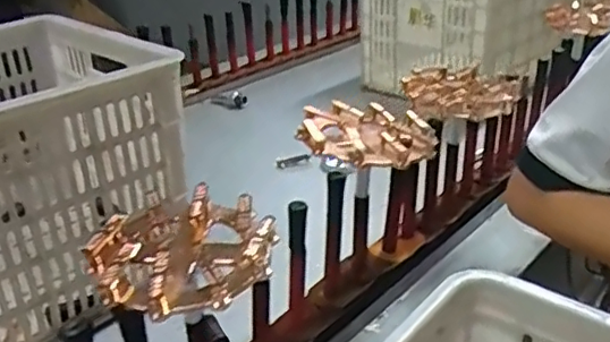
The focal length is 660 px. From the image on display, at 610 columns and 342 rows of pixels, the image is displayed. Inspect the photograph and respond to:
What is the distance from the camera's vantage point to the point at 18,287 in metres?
0.71

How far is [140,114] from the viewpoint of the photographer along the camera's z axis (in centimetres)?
67.4

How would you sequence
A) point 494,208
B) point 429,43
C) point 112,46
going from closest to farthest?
point 112,46 < point 494,208 < point 429,43

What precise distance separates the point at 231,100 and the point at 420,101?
0.55 meters

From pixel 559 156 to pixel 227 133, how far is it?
2.686ft

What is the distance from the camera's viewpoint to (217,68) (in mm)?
1319

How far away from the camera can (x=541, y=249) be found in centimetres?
78.5

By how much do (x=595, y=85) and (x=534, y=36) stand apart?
0.59 meters

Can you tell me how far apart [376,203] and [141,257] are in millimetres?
308

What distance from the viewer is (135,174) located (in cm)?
67.9

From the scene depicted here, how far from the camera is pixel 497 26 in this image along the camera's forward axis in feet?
3.57

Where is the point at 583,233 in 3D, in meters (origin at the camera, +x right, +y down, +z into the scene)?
(0.279, 0.063, 0.654)

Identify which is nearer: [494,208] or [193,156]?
[494,208]

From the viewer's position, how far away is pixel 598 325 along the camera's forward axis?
0.53m

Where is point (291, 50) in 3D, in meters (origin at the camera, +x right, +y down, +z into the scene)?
(-0.028, -0.262, 1.425)

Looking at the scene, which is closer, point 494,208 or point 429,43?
point 494,208

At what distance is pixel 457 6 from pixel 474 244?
0.45m

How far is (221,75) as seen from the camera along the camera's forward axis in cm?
131.2

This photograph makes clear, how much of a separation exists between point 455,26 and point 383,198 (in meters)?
0.51

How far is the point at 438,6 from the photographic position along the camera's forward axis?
1.11 m

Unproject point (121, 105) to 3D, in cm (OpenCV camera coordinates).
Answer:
(-17.6, -6.3, 63.9)

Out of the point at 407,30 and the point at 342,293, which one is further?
the point at 407,30

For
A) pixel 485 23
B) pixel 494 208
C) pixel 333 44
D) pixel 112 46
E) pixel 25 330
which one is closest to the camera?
pixel 25 330
